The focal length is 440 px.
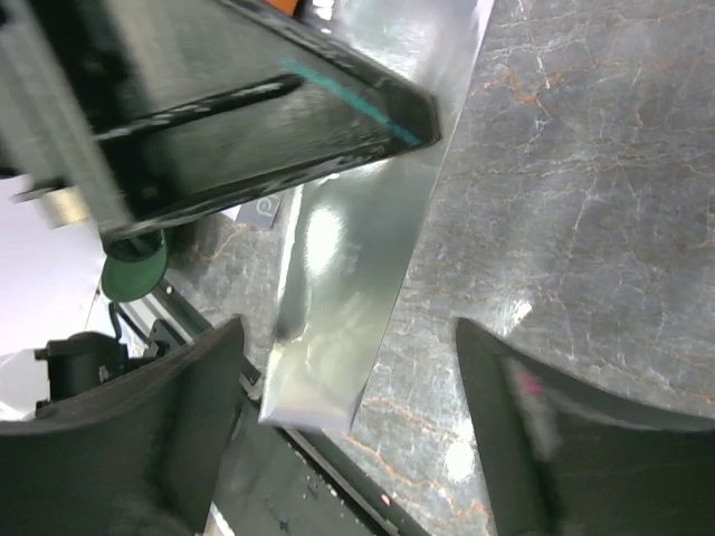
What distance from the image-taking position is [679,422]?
0.063 metres

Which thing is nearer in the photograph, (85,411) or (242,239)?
(85,411)

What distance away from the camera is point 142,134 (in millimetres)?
105

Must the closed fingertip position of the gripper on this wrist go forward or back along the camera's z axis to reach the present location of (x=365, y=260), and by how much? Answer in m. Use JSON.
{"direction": "back", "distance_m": 0.023}

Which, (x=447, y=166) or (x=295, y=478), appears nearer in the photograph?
(x=447, y=166)

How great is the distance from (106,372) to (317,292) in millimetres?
355

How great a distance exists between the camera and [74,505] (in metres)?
0.060

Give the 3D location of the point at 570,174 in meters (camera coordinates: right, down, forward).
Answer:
(0.133, -0.058, 0.269)

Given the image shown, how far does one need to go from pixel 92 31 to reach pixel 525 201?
252mm

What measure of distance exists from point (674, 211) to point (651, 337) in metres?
0.069

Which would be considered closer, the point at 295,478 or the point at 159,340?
the point at 295,478

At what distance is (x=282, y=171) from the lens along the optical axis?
11.1 centimetres

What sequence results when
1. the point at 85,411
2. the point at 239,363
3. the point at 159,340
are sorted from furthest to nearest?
the point at 159,340 > the point at 239,363 > the point at 85,411

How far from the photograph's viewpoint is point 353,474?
1.127ft

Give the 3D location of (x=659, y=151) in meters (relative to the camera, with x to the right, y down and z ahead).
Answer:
(0.169, -0.065, 0.240)

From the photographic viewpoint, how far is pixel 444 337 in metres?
0.308

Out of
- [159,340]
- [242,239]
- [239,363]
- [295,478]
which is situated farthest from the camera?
[159,340]

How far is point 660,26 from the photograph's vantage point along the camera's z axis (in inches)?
9.76

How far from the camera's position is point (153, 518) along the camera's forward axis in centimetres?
8.0

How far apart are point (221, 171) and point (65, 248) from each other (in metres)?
0.665

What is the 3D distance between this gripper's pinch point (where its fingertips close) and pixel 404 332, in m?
0.186

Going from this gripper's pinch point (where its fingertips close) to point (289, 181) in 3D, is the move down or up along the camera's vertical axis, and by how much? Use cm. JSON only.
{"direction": "up", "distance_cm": 4.3}

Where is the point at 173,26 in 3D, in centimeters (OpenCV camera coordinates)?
(-4.2, -5.6, 10.0)

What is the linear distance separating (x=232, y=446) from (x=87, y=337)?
0.172 m

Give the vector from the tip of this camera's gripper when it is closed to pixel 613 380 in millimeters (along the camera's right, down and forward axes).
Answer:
(145, 41, 91)

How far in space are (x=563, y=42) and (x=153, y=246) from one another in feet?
1.623

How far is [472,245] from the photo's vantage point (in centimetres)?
30.4
